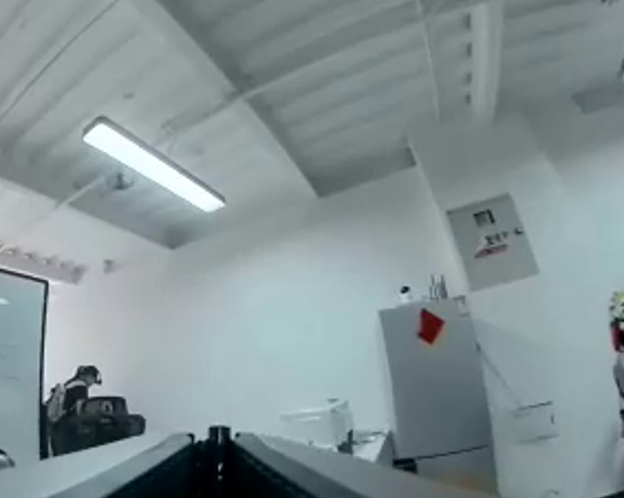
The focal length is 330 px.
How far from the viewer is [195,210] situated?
3.16 meters

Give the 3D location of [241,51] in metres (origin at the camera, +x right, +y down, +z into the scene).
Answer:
(-0.339, -1.112, 1.708)

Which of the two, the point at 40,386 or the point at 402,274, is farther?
the point at 402,274

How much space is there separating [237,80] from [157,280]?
96.08 inches

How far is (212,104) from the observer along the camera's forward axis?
201.5 cm

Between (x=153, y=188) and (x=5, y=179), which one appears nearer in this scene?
(x=5, y=179)

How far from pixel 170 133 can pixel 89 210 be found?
1.16 metres

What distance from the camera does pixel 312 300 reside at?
2707mm

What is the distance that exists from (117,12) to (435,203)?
225.4 centimetres

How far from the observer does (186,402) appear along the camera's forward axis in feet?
9.16

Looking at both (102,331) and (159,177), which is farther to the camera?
(102,331)

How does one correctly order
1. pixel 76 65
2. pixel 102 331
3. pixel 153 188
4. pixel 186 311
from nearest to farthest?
pixel 76 65
pixel 153 188
pixel 186 311
pixel 102 331

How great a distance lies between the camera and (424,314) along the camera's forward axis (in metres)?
1.86

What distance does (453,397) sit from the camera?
1.69 m

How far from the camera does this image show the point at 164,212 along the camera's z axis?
3.07 meters

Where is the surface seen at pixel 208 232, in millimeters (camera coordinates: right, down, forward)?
(-1057, -182, 3323)

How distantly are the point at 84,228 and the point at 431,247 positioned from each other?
3310mm

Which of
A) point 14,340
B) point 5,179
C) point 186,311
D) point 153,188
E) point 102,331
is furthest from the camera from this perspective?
point 102,331

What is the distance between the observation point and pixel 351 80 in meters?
2.10

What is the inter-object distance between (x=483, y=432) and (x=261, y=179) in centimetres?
244.6

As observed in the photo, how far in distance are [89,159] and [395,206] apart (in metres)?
2.42

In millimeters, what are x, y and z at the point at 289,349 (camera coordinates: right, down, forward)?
(-157, 810, 2638)

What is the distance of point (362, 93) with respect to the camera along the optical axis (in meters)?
2.22
